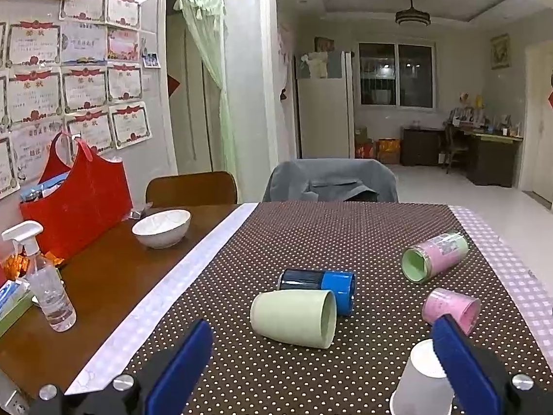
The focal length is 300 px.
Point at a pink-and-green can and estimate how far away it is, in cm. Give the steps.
Position in the image: (435, 254)
Edge pixels: (428, 239), (441, 272)
Size in the image = √((441 − 428)² + (272 − 239)²) = 35 px
Actual size ≈ 6.2 cm
Depth = focal length × actual size ÷ size in the image = 300 × 6.2 ÷ 35 = 53.1 cm
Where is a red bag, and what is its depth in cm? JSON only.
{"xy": [76, 205], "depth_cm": 68.2}
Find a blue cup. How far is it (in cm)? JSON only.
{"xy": [321, 283], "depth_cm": 43.1}
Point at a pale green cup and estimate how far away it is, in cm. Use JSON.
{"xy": [294, 318], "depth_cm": 36.1}
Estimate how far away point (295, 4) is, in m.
3.135
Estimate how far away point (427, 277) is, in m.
0.501
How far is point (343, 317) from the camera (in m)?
0.452
